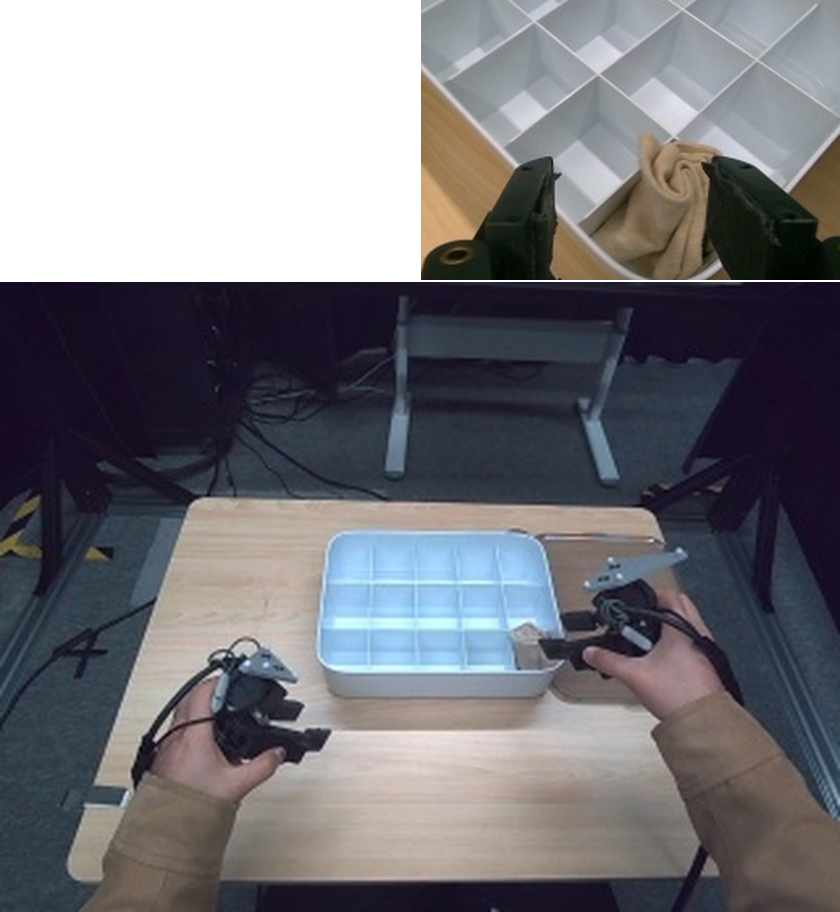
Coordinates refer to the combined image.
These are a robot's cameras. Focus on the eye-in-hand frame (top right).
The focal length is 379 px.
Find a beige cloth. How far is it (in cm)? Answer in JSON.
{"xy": [670, 204], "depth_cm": 17.7}
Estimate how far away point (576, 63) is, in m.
0.245
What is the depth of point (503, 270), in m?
0.071
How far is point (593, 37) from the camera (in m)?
0.314
